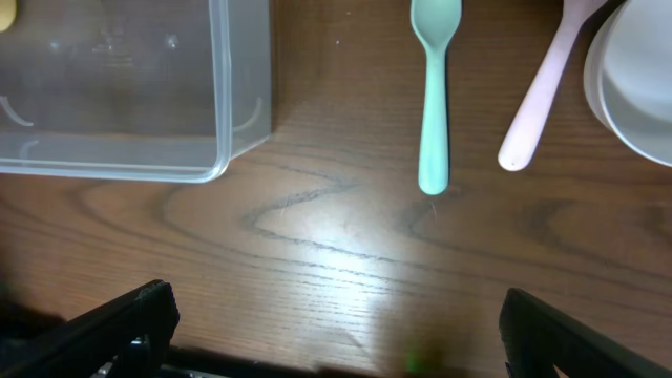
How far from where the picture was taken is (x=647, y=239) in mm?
244

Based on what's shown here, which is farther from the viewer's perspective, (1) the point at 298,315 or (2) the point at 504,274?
(1) the point at 298,315

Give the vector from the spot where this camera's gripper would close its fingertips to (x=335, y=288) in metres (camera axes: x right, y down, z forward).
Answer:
(0.002, 0.056, 0.214)

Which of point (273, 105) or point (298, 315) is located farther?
point (298, 315)

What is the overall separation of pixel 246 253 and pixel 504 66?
0.857 feet

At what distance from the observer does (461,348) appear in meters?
0.30

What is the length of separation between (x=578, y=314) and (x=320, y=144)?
24.6 centimetres

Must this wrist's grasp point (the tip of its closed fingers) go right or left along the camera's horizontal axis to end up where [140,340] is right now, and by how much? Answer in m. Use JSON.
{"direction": "left", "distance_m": 0.047}

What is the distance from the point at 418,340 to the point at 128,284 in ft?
0.99

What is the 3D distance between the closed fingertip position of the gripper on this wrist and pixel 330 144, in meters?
0.19

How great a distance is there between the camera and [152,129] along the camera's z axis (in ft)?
1.00

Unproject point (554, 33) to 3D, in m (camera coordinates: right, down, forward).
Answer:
(0.147, -0.102, 0.223)

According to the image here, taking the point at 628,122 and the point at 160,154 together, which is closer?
the point at 628,122

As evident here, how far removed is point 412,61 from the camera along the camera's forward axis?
24.5cm

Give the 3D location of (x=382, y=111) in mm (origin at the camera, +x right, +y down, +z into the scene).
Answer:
(38, -58, 259)

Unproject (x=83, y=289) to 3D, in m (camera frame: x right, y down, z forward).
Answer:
(-0.279, 0.114, 0.377)

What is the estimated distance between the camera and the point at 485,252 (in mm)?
271

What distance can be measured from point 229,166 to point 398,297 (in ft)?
0.61

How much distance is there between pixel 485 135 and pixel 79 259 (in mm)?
421

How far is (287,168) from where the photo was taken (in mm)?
287

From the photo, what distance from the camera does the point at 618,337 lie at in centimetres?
26.7

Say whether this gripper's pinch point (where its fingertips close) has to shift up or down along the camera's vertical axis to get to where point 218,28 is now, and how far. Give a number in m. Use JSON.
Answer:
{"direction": "up", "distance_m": 0.116}

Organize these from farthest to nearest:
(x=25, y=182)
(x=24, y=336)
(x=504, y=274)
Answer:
(x=24, y=336)
(x=25, y=182)
(x=504, y=274)

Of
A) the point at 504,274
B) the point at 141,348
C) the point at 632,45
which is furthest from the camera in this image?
the point at 504,274

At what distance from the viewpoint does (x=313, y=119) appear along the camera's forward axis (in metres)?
0.27

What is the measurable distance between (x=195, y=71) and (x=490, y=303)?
31.1 centimetres

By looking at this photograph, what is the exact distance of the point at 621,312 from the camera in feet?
0.86
